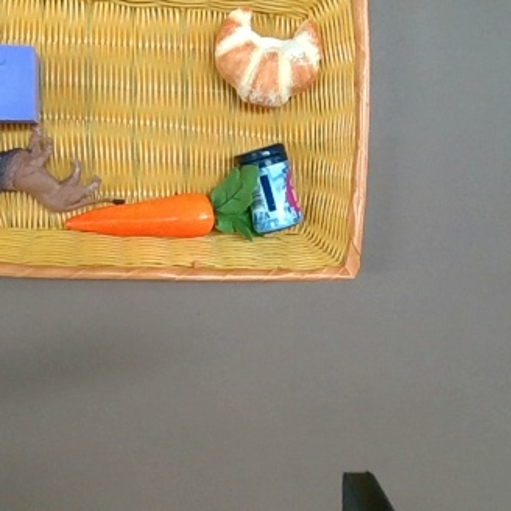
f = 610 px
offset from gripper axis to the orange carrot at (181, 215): Left by 1.0 centimeters, up by 5.8 centimeters.
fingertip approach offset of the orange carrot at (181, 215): 41.8 centimeters.
